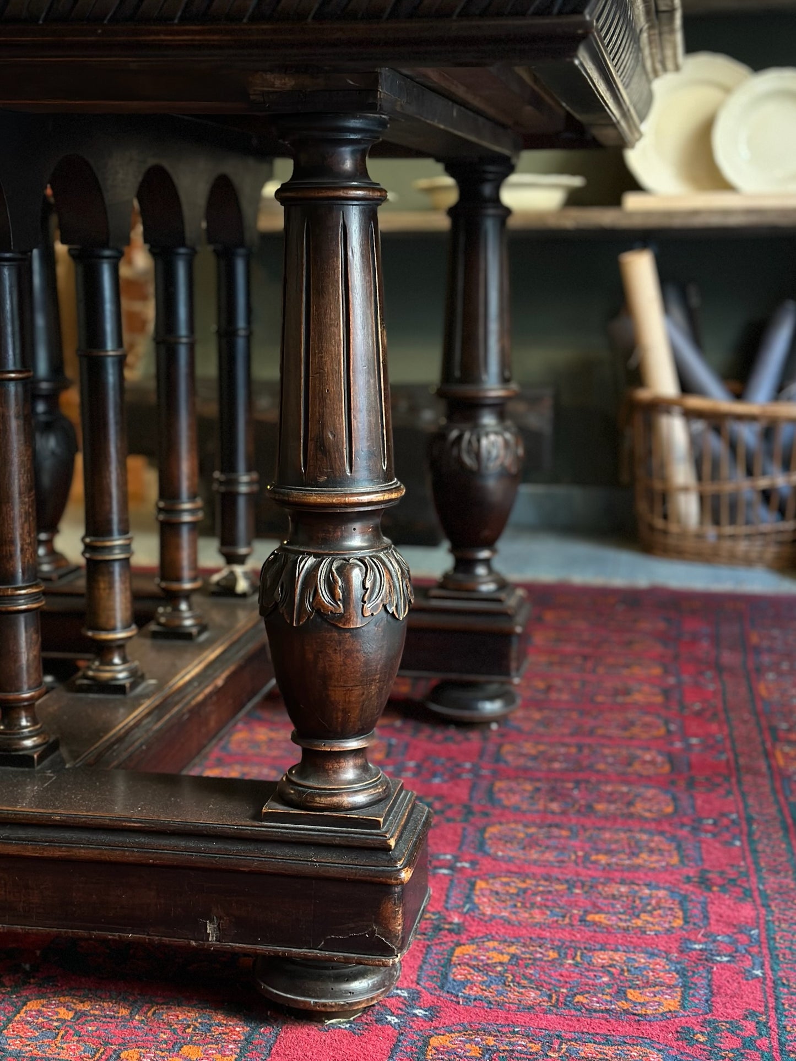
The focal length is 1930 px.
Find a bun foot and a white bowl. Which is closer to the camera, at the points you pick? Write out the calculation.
Bun foot: at (324, 986), depth ≈ 146.2 cm
White bowl: at (510, 190), depth ≈ 330.5 cm
Compare the depths: 146.2 < 330.5
Answer: bun foot
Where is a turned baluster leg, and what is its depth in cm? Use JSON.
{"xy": [334, 516], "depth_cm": 143.8}
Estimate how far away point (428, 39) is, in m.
1.30
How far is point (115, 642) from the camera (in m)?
1.80
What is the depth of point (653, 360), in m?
3.28
